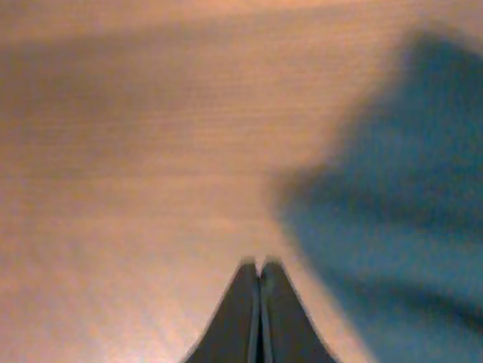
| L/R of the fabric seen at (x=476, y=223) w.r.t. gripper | right |
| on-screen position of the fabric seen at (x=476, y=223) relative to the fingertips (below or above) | above |
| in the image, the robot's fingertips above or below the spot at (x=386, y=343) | above |
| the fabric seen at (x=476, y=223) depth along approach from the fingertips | 0.065 meters |
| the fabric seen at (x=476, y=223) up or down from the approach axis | down |
